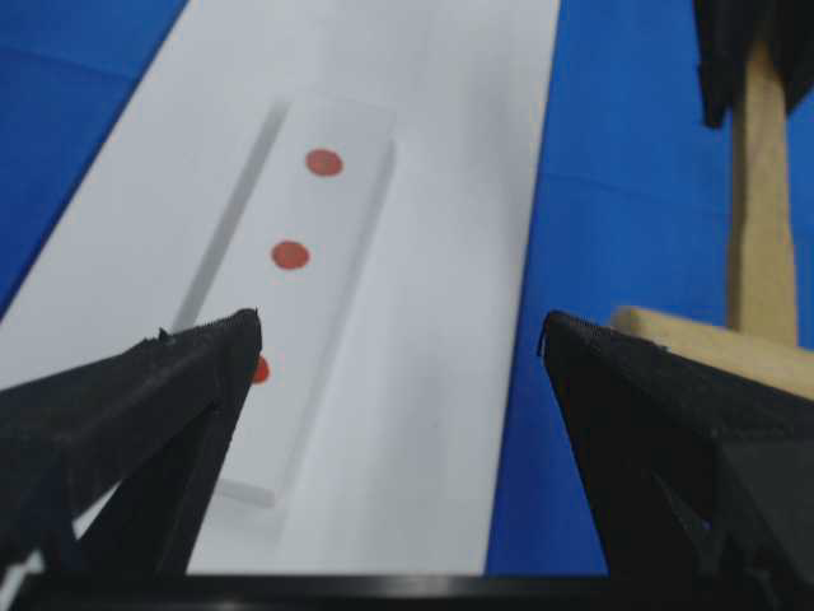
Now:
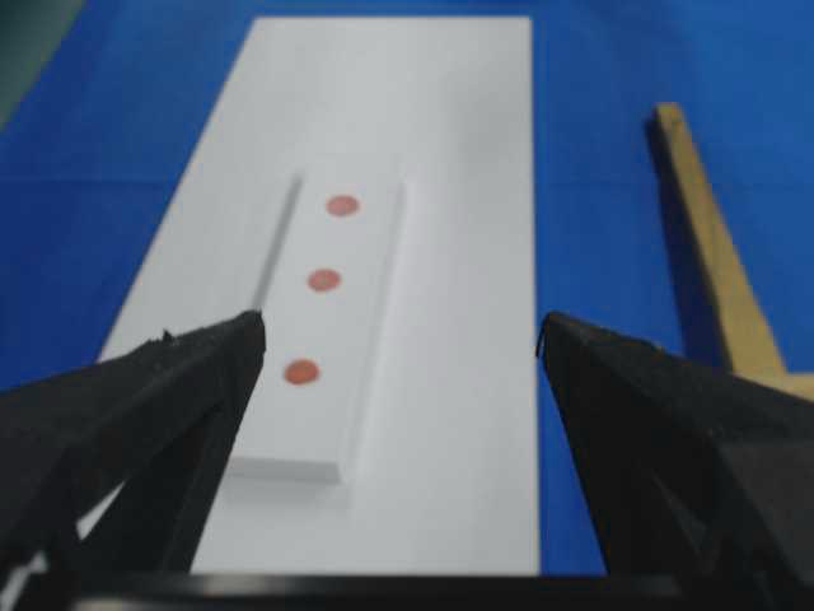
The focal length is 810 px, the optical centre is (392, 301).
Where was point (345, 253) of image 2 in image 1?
[318, 225]
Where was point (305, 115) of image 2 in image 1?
[294, 28]
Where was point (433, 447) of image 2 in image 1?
[381, 476]
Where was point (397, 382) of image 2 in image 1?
[353, 390]
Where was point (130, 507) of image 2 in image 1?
on the gripper
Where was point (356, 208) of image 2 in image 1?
[338, 168]
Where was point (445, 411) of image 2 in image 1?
[401, 435]
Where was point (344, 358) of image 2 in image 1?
[300, 359]
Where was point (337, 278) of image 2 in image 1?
[306, 255]
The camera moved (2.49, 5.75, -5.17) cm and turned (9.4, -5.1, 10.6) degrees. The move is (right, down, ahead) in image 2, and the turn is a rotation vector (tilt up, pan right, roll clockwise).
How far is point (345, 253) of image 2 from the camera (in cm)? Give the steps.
Match in image 1: (318, 225)
Lens distortion: small
Corrected for the turn = (318, 225) rotated by (-9.4, 5.1, -10.6) degrees = (390, 366)
Shift in y = 366 - 253 = 113 px
Pixels from centre = 366 - 301 = 65 px
Depth = (focal length * move down - pixels from centre * move ahead) / shift = (810 * 5.75 - 65 * (-5.17)) / 113 = (4657.5 - (-336.05)) / 113 = 4993.55 / 113 = 44.2 cm
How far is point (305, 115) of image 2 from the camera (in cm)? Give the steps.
Match in image 1: (294, 28)
Lens distortion: small
Corrected for the turn = (294, 28) rotated by (-9.4, 5.1, -10.6) degrees = (334, 185)
Shift in y = 185 - 115 = 70 px
Pixels from centre = 185 - 301 = -116 px
Depth = (focal length * move down - pixels from centre * move ahead) / shift = (810 * 5.75 - (-116) * (-5.17)) / 70 = (4657.5 - 599.72) / 70 = 4057.78 / 70 = 58.0 cm
